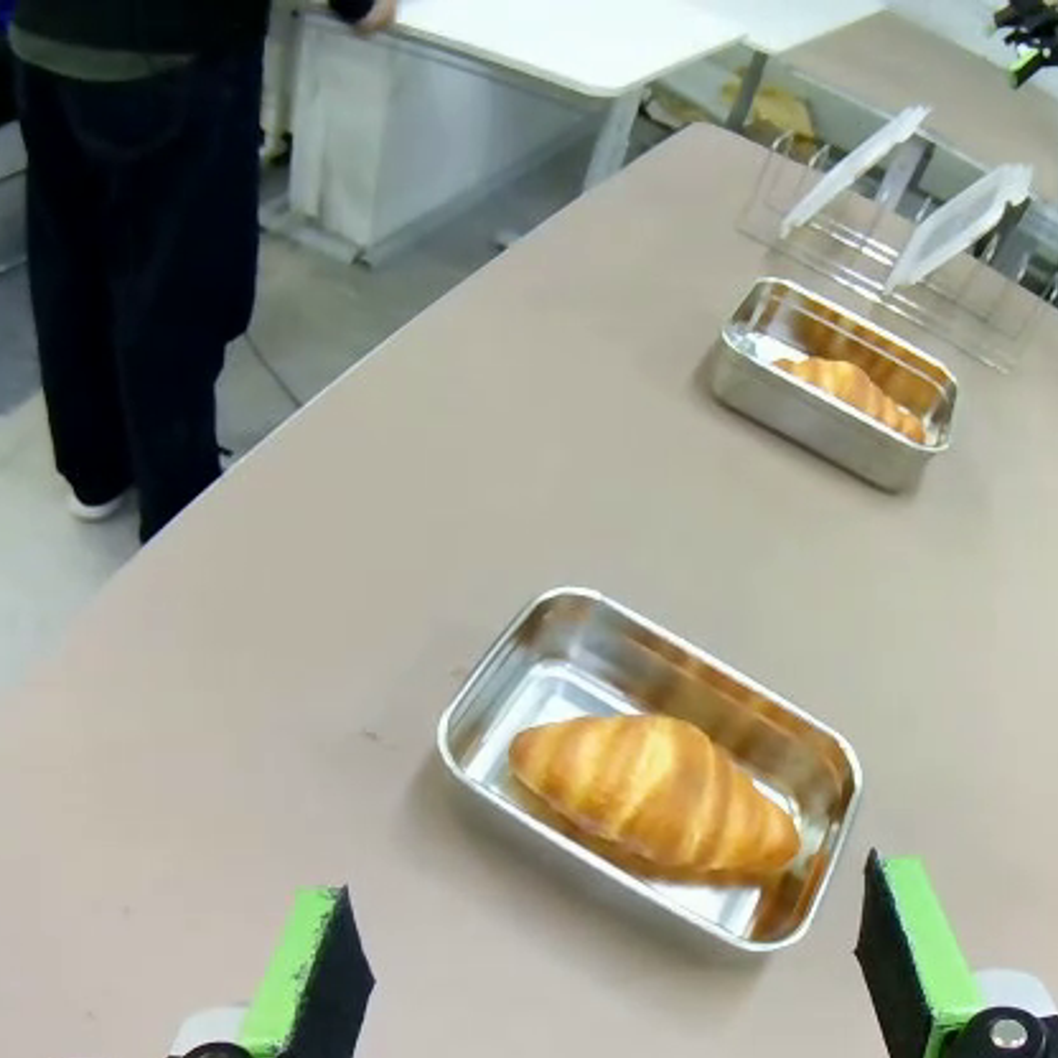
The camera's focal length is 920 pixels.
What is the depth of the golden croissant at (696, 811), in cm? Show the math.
Actual size ≈ 13.8 cm
Edges: (542, 727), (788, 861)
Apparent size = √((788 - 542)² + (861 - 727)²) = 280 px
Distance = focal length × actual size / apparent size = 920 × 13.8 / 280 = 45.3 cm
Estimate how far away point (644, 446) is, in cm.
62.4
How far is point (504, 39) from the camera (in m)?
1.067
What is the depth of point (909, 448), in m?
0.620
